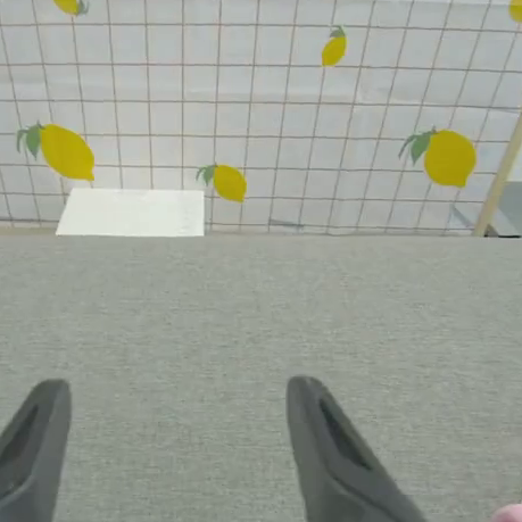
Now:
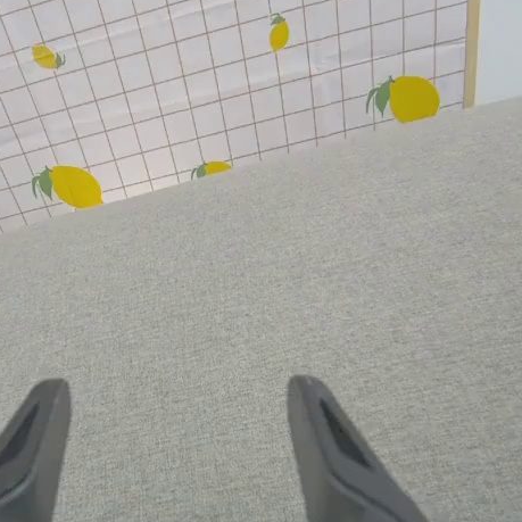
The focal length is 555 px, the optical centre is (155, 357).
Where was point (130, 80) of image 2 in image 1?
[157, 52]
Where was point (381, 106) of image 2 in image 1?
[415, 155]
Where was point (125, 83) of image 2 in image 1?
[151, 54]
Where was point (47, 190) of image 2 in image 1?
[32, 147]
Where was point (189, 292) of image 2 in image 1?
[213, 469]
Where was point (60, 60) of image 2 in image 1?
[82, 7]
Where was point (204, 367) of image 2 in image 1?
out of view
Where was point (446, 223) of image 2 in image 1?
out of view
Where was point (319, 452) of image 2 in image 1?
on the gripper
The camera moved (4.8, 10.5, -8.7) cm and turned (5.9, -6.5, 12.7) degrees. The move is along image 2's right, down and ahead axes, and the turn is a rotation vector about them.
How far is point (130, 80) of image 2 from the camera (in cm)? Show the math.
Match in image 1: (157, 52)
Lens distortion: small
With the camera's turn undone = (157, 52) rotated by (-5.9, 6.5, -12.7) degrees = (160, 122)
Shift in y = 122 - 80 = 42 px
Pixels from centre = 122 - 357 = -235 px
Depth = (focal length * move down - pixels from centre * move ahead) / shift = (555 * 10.5 - (-235) * (-8.7)) / 42 = (5827.5 - 2044.5) / 42 = 3783 / 42 = 90.1 cm
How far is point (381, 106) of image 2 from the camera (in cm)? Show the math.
Match in image 1: (415, 155)
Lens distortion: small
With the camera's turn undone = (415, 155) rotated by (-5.9, 6.5, -12.7) degrees = (437, 148)
Shift in x = 437 - 381 = 56 px
Pixels from centre = 437 - 155 = 282 px
Depth = (focal length * move right - pixels from centre * move ahead) / shift = (555 * 4.8 - 282 * (-8.7)) / 56 = (2664 - (-2453.4)) / 56 = 5117.4 / 56 = 91.4 cm
